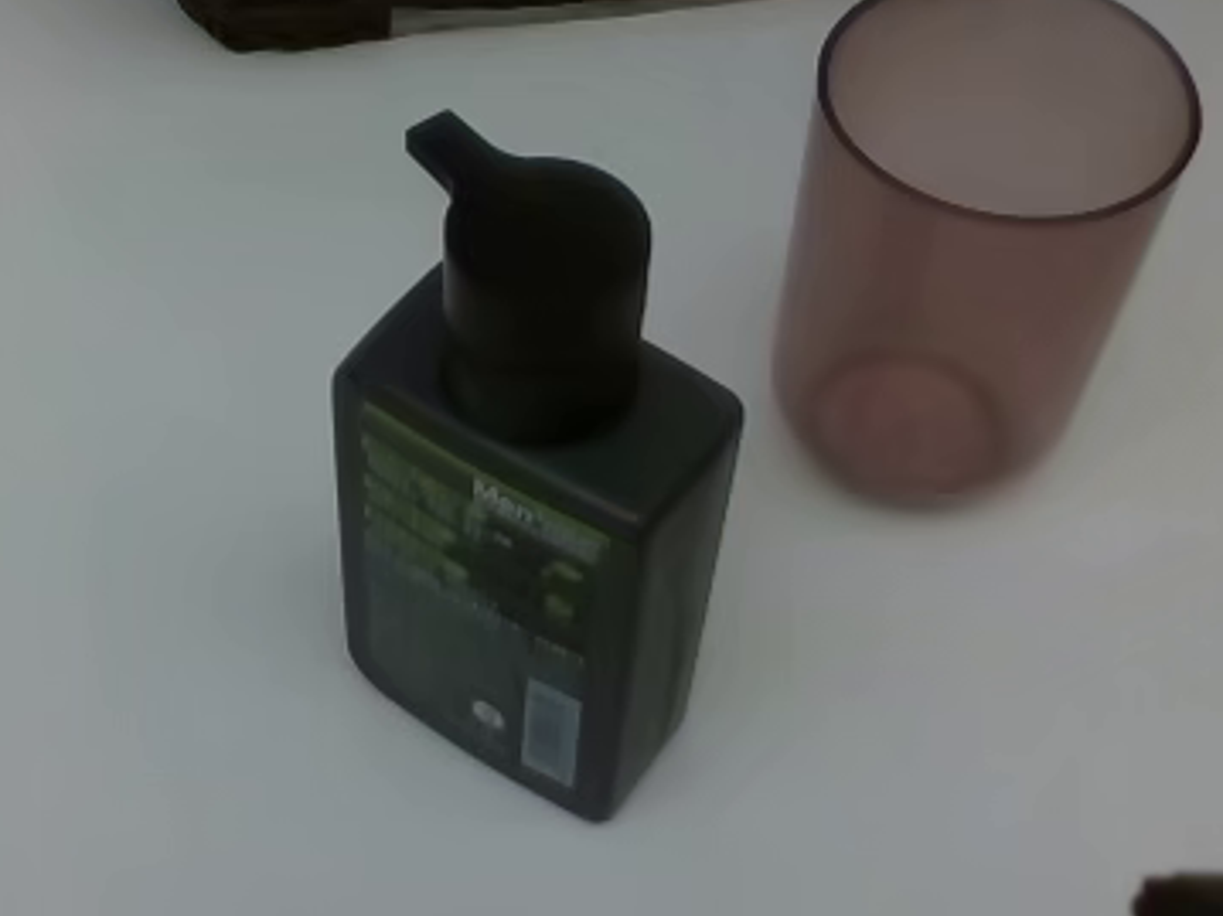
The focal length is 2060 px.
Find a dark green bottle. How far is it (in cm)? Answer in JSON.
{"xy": [536, 512], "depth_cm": 32.8}
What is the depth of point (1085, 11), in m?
0.386
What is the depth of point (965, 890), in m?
0.391
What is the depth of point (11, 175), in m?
0.515
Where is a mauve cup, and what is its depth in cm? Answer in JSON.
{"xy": [976, 233], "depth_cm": 36.3}
